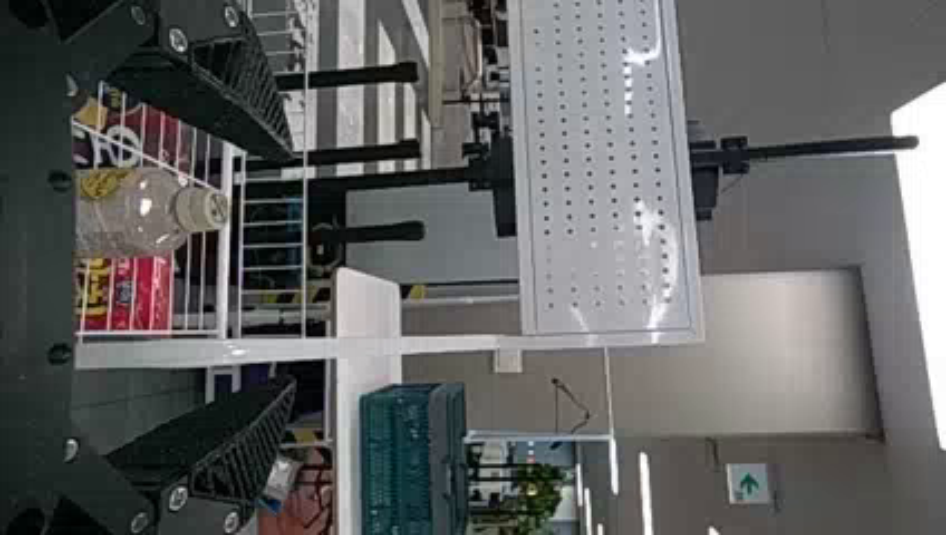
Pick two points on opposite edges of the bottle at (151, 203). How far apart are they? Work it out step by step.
Actual size ≈ 5.9 cm
Edge pixels: (151, 168), (151, 255)
Size in pixels = 255 − 168 = 87 px
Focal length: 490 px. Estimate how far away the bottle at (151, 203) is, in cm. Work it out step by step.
Distance from the camera = focal length × actual size ÷ size in pixels = 490 × 5.9 ÷ 87 = 33.2 cm
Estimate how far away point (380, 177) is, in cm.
154.9
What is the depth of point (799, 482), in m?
2.668
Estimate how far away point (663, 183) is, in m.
0.536
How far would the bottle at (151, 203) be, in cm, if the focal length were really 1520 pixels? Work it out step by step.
Distance from the camera = focal length × actual size ÷ size in pixels = 1520 × 5.9 ÷ 87 = 103.1 cm
